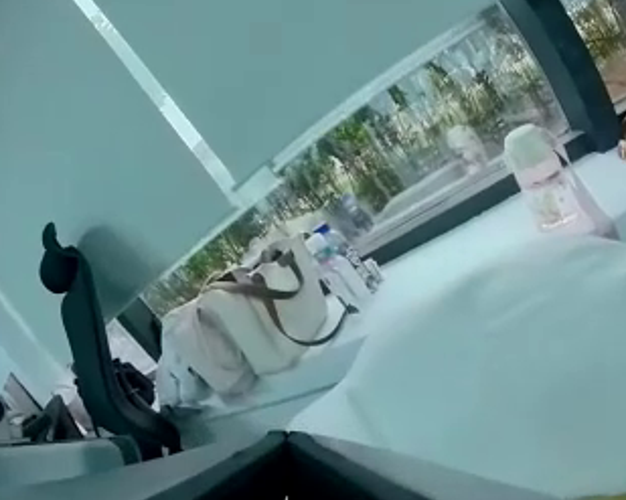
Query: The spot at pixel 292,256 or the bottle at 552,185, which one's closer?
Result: the bottle at 552,185
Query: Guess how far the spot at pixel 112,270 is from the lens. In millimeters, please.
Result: 975 mm
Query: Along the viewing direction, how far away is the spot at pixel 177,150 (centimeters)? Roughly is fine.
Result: 76 cm
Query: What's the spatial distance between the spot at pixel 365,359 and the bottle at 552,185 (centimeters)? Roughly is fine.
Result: 44 cm
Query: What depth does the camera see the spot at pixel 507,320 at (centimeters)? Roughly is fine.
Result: 38 cm
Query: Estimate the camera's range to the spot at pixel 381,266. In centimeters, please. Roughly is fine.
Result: 85 cm
